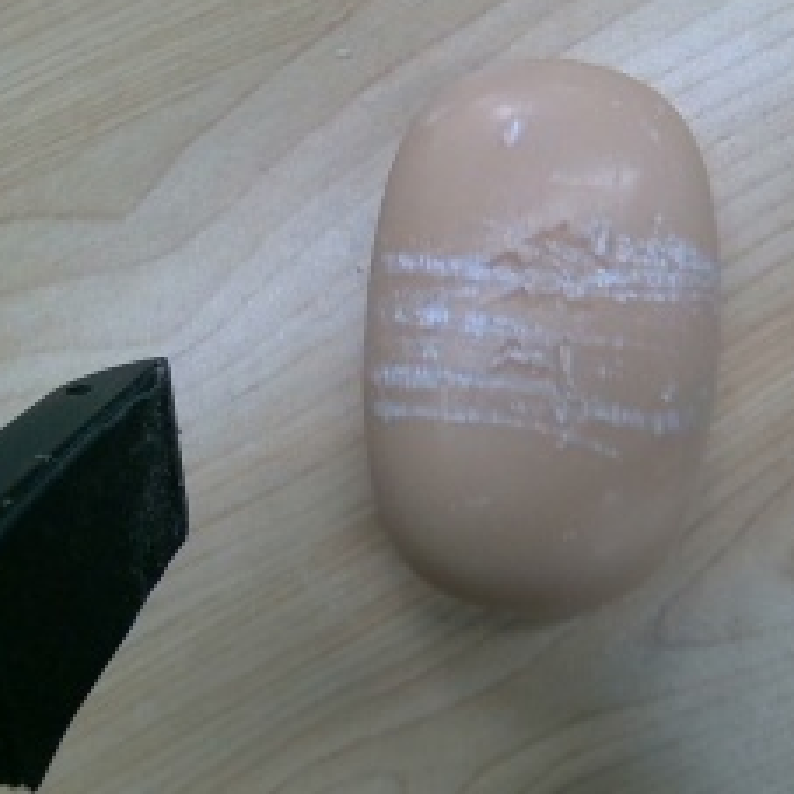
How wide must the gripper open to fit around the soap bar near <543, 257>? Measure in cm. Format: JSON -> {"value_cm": 5.5}
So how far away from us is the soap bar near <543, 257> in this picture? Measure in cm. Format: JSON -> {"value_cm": 11.8}
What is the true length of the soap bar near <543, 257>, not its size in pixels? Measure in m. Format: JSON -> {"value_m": 0.090}
